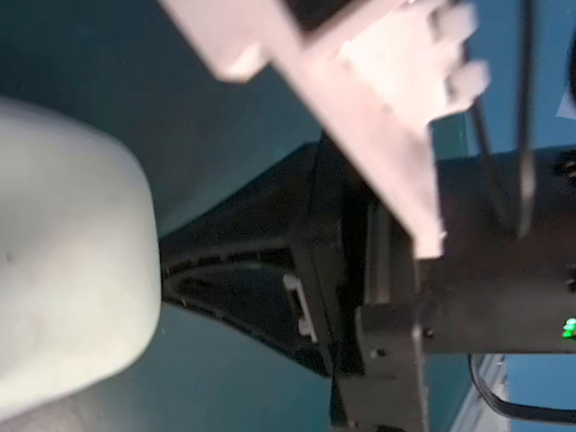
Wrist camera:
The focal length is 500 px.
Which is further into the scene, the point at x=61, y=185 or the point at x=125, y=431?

the point at x=125, y=431

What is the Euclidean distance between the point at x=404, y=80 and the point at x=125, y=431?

160 mm

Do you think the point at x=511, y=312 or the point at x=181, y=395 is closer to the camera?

the point at x=511, y=312

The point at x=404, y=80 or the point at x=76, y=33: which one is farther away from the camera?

the point at x=76, y=33

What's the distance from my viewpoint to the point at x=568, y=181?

139 mm

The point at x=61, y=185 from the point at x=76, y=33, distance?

72 mm

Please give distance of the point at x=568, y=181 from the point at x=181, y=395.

167 mm

